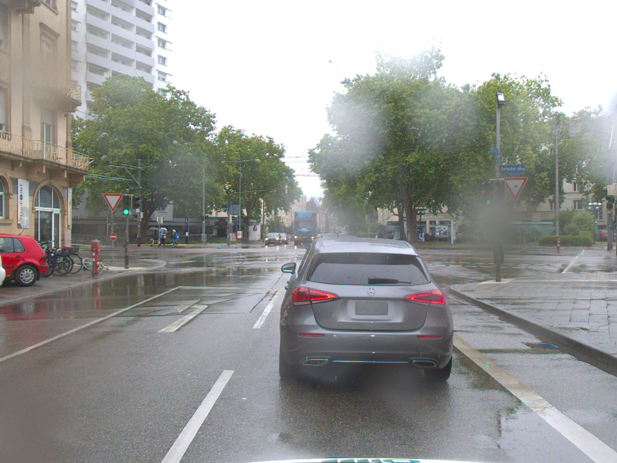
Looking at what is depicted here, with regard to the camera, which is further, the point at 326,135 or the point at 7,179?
the point at 326,135

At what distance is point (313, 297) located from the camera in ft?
19.1

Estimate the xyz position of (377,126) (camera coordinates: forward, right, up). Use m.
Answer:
(59.88, 6.72, 9.65)

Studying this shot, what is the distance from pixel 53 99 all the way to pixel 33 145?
280 centimetres

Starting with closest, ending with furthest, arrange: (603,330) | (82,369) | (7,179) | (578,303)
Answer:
(82,369) < (603,330) < (578,303) < (7,179)

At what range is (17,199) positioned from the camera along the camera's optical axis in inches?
1171

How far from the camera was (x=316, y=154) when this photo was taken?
64.6 m

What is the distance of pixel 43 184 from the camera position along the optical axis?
3234cm

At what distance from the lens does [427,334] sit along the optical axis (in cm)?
569

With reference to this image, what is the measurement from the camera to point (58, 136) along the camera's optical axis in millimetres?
34504

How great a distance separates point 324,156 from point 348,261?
58647mm

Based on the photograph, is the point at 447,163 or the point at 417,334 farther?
the point at 447,163

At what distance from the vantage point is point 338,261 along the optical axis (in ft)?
19.3

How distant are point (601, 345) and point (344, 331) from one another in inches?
167

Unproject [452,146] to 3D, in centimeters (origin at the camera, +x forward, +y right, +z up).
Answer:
(6240, 1453, 822)

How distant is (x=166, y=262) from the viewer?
32467 millimetres

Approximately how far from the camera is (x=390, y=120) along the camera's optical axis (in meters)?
60.1

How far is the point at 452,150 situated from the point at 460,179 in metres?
2.91

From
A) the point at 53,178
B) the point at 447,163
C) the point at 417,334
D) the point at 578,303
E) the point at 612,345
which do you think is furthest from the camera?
the point at 447,163

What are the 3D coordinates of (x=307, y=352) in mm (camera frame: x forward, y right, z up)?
(5749, -5, -1060)

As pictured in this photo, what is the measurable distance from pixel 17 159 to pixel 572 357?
2708cm

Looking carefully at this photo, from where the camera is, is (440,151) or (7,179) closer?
(7,179)

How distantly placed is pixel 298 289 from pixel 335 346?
1.96 ft
